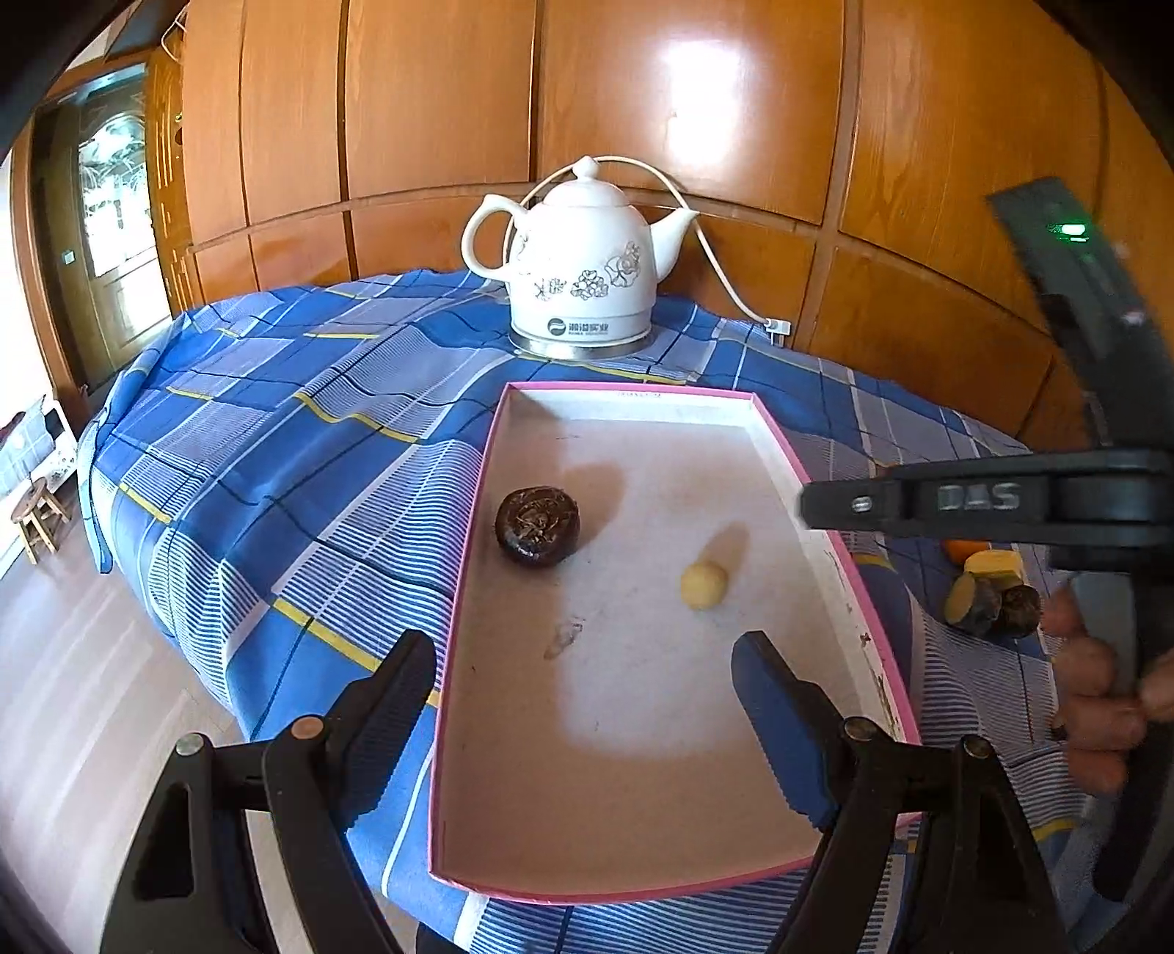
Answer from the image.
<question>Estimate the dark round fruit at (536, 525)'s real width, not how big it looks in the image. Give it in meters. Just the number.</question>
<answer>0.043</answer>
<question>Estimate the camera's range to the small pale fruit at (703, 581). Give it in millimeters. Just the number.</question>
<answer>209</answer>
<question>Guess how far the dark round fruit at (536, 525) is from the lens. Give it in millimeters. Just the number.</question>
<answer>219</answer>
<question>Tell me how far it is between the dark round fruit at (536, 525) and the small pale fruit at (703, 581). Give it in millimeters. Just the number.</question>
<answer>86</answer>
